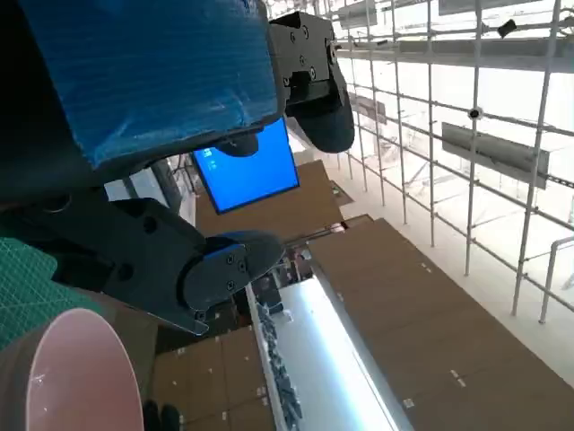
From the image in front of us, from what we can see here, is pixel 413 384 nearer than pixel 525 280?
Yes

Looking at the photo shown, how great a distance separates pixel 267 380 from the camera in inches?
89.95

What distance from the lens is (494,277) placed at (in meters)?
3.211

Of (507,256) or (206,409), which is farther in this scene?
(507,256)

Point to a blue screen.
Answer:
(247, 171)

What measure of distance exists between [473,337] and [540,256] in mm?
1077

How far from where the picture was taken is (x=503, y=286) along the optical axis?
3110 mm

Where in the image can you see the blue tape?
(148, 77)

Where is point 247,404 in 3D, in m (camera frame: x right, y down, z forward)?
(-0.239, 1.147, 2.149)

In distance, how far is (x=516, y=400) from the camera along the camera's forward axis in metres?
2.011

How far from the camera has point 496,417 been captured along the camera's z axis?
195.3 cm

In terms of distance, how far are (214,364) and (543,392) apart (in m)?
2.024

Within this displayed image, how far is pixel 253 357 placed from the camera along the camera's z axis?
244.0cm

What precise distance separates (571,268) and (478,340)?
1.047 meters

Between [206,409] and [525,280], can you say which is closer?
[206,409]

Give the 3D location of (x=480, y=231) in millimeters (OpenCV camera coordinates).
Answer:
(1952, 135, 3510)

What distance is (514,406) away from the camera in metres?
1.984

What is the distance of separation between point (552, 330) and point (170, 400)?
2.818 m

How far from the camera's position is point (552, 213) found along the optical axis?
2802 millimetres
